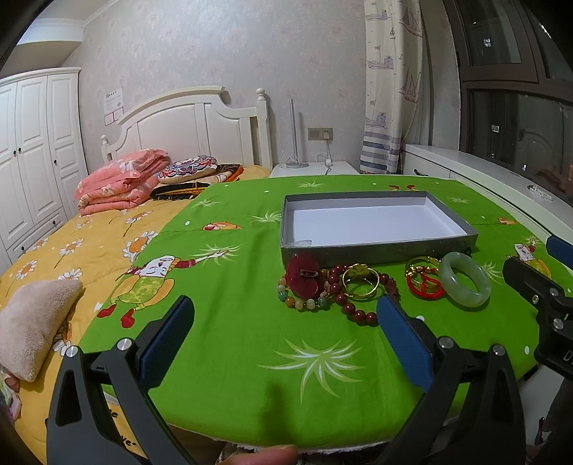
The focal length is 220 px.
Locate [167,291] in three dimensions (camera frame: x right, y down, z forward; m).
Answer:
(-0.150, 0.071, 0.245)

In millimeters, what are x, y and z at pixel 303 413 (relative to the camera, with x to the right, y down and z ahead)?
(13, 128, 121)

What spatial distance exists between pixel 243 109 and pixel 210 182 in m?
0.62

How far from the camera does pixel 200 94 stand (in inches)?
49.06

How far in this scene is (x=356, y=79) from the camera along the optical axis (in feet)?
3.91

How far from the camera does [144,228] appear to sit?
0.81 meters

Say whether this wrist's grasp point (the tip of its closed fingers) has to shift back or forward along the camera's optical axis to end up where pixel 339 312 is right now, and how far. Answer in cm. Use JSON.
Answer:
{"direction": "forward", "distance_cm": 7.4}

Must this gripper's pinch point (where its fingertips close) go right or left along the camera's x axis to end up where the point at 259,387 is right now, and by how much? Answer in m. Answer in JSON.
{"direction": "left", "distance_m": 0.021}

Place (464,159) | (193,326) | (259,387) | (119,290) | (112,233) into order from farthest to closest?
(112,233) > (464,159) > (119,290) > (193,326) > (259,387)

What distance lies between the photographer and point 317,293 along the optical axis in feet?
0.71

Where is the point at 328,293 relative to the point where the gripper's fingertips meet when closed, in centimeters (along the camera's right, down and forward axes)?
(4.3, 2.4, 8.6)

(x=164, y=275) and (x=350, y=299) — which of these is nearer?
(x=350, y=299)

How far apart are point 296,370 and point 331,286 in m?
0.09

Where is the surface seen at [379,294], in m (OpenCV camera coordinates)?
(0.099, 0.064, 0.216)

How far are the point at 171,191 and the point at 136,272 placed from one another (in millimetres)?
980

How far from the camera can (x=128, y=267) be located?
574 mm

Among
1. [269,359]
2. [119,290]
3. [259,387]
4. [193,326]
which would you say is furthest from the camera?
[119,290]

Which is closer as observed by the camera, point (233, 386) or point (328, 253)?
point (233, 386)

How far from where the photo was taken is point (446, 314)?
0.17m

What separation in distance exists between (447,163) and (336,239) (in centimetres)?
64.8

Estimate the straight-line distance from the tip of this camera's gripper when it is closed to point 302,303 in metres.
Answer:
0.09

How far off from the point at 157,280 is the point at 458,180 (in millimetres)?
853

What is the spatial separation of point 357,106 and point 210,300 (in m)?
1.56

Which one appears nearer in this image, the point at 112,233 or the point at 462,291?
the point at 462,291

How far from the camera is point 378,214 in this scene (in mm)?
372

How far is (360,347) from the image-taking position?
6.52 inches

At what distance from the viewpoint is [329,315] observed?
0.662 feet
